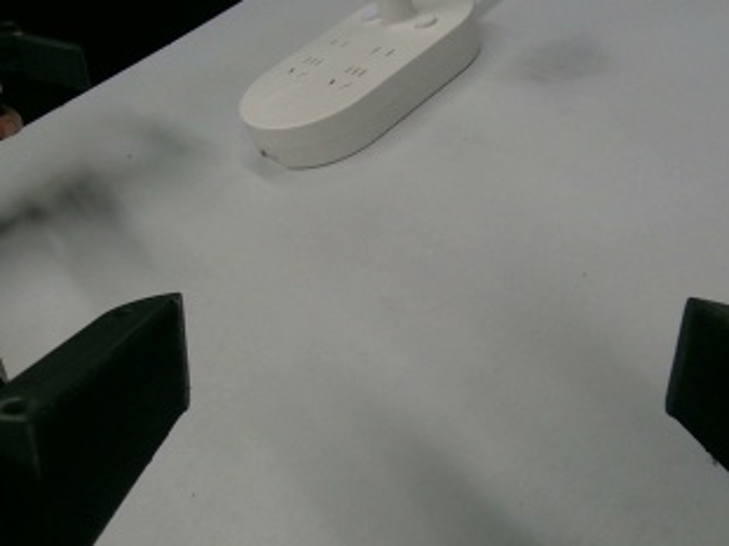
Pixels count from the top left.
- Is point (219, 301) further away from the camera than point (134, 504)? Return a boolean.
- True
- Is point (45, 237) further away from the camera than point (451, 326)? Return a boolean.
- True
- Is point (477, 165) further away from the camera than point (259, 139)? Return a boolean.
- False
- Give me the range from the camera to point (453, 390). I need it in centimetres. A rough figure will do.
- 19 cm
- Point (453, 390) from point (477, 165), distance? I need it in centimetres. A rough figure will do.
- 13 cm
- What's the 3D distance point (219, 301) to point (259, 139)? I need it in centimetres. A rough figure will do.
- 11 cm
